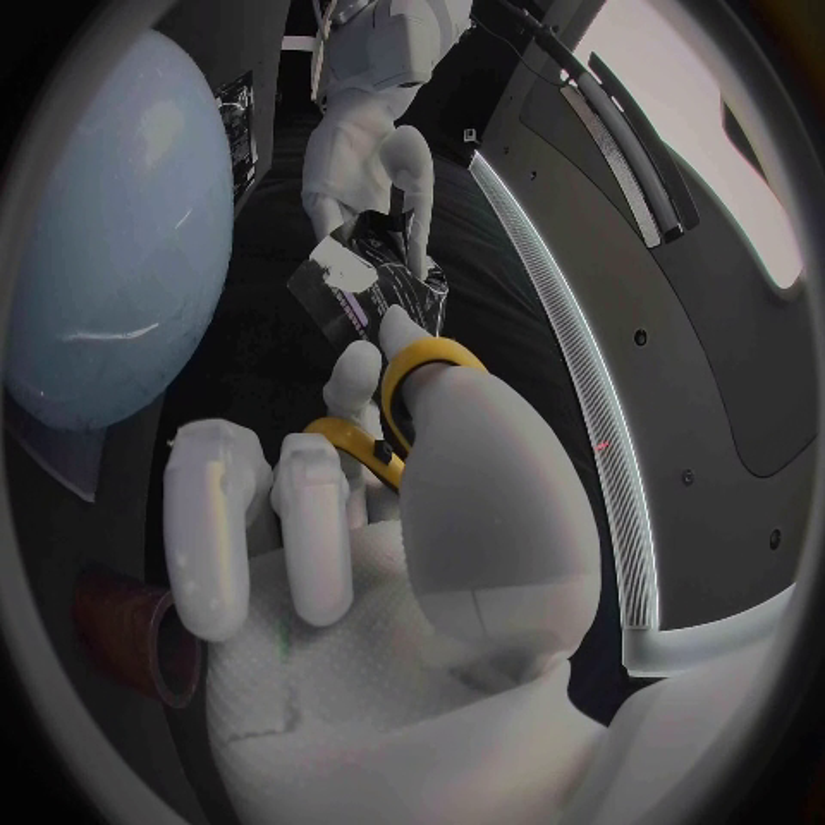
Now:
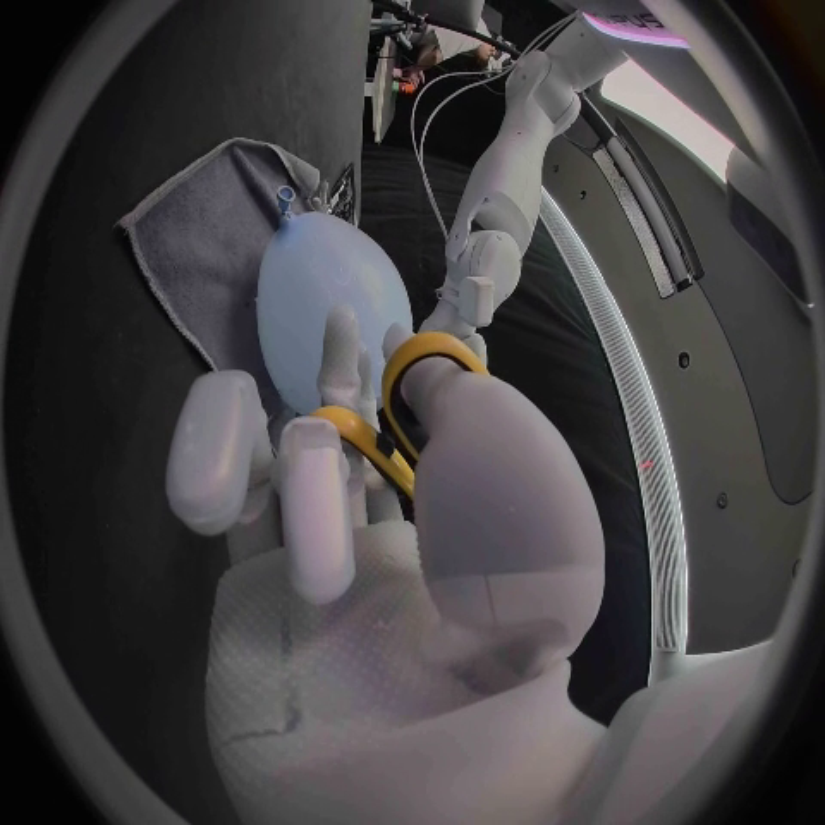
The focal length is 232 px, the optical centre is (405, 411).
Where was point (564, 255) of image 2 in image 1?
[511, 235]
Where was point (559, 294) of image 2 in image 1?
[506, 272]
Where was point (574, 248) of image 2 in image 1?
[522, 228]
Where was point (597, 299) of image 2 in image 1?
[546, 279]
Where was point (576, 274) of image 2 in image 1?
[523, 253]
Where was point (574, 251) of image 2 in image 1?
[522, 231]
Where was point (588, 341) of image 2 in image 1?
[537, 320]
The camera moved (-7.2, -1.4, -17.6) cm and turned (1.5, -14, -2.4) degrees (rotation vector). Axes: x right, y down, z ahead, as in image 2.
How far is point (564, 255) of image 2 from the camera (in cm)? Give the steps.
Match in image 1: (511, 235)
Lens distortion: too large to triangulate
Depth ≈ 151.7 cm
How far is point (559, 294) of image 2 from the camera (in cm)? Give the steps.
Match in image 1: (506, 272)
Lens distortion: too large to triangulate
Depth ≈ 133.7 cm
